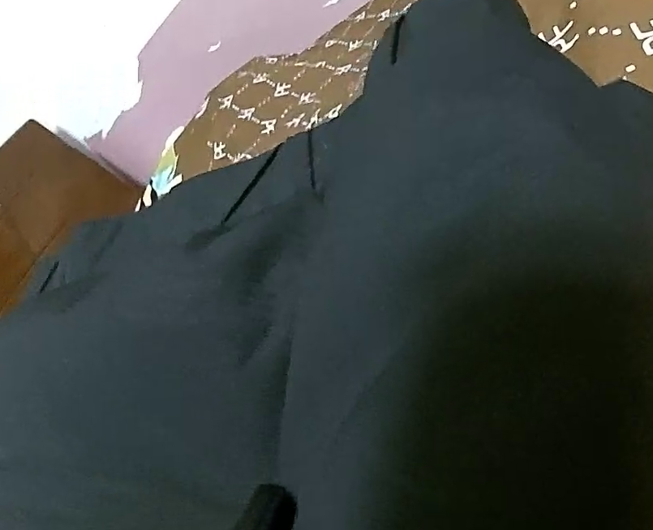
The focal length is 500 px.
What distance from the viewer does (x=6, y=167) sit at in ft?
3.466

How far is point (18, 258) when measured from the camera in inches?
39.30

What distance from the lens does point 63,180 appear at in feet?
3.799

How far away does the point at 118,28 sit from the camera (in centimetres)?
101.8

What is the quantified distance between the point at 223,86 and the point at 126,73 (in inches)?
18.33

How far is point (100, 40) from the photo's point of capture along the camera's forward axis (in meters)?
1.045

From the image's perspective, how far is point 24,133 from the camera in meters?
1.123

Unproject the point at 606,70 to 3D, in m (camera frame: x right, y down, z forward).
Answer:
(0.119, -0.094, 0.186)

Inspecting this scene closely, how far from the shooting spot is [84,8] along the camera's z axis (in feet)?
3.201

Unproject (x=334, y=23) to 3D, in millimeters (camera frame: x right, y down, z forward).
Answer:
(-1, -499, 939)

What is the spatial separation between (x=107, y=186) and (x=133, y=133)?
6.13 inches

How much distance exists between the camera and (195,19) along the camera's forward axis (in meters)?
0.987

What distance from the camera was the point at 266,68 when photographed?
796 mm

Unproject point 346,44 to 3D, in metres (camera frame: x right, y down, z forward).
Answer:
(0.020, -0.352, 0.732)

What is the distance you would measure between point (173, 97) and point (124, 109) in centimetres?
15.9
